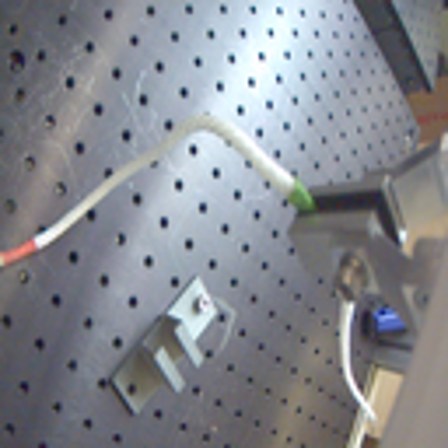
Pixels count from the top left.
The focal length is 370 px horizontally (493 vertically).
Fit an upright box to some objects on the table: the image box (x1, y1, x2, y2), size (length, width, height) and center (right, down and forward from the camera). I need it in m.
1. silver metal bracket: [112, 276, 217, 413], [0.092, 0.032, 0.029], [-0.038, 0.069, 0.263] m

